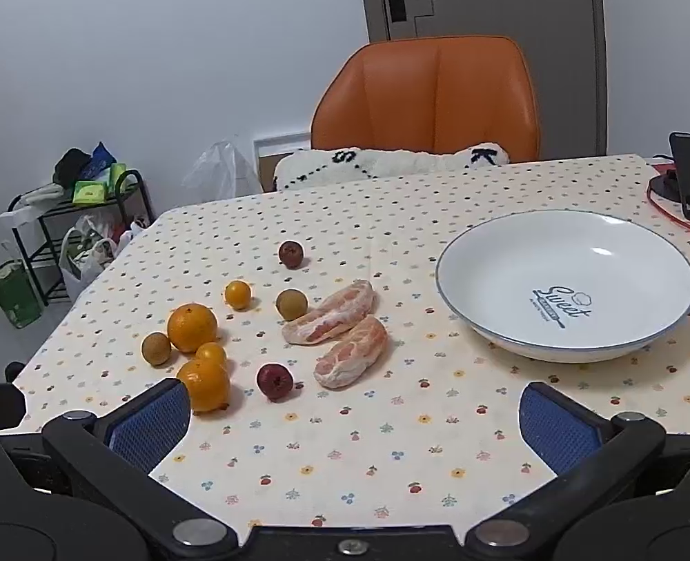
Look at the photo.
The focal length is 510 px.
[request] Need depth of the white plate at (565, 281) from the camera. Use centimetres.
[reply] 40.2 centimetres from the camera.
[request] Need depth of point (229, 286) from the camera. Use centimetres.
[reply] 45.4 centimetres from the camera.
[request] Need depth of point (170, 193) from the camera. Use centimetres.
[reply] 201.7 centimetres from the camera.
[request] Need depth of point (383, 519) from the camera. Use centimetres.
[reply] 25.2 centimetres from the camera.
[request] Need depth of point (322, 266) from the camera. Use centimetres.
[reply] 50.3 centimetres from the camera.
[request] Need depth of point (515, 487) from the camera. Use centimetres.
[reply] 25.3 centimetres from the camera.
